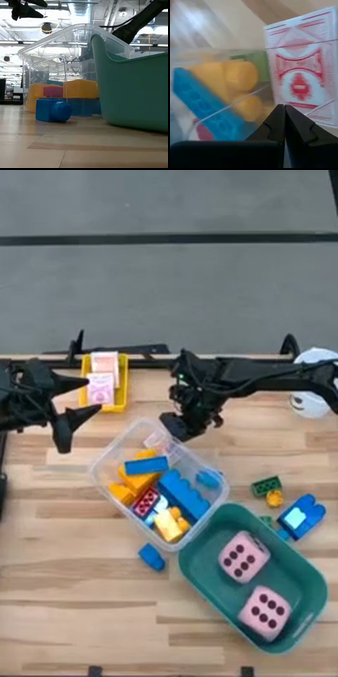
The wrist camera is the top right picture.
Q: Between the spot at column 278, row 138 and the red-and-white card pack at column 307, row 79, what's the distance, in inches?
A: Roughly 3.1 inches.
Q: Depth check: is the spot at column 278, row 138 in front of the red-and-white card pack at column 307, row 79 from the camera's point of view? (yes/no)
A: Yes.
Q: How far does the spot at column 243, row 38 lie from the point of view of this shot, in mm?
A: Roughly 199 millimeters.
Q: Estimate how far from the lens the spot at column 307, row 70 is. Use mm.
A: Roughly 123 millimeters.
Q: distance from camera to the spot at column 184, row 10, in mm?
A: Roughly 305 millimeters.
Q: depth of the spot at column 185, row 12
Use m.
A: Roughly 0.303 meters.
